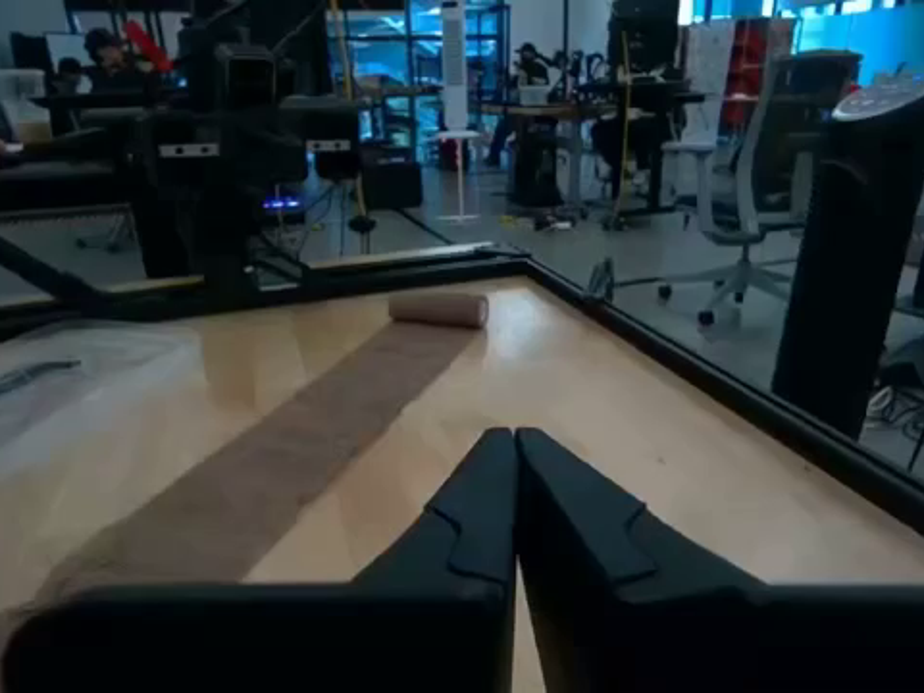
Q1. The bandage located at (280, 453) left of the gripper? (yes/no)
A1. yes

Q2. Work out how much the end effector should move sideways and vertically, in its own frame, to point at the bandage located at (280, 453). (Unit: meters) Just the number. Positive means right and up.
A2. [-0.13, -0.17]

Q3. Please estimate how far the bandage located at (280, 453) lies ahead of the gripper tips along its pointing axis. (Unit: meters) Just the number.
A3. 0.29

